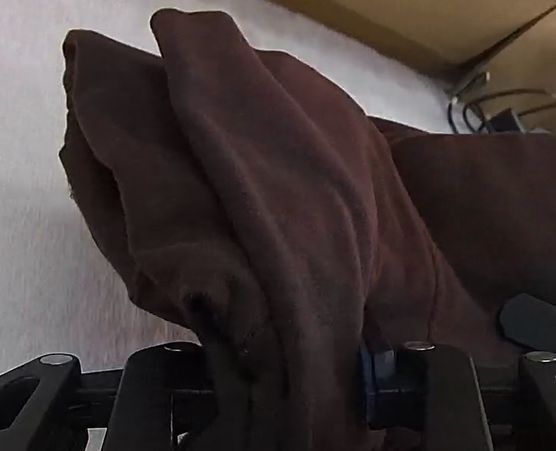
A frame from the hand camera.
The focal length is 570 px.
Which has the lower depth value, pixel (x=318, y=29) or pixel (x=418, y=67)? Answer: Pixel (x=318, y=29).
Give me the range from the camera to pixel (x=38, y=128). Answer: 232 mm.
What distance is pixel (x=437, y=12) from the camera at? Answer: 435 mm.
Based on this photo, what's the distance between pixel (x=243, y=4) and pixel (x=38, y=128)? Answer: 204 mm.
